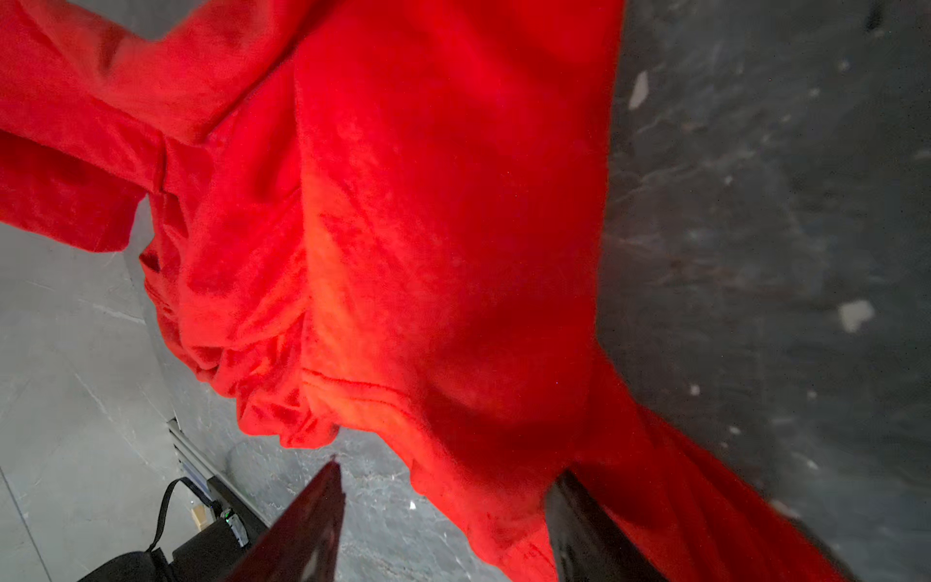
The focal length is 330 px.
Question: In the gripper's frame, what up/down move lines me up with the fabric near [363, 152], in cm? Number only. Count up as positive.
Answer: 8.0

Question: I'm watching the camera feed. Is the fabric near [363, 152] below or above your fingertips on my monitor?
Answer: above

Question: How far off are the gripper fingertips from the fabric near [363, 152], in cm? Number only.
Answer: 8.6

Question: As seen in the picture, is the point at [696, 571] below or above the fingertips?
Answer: below

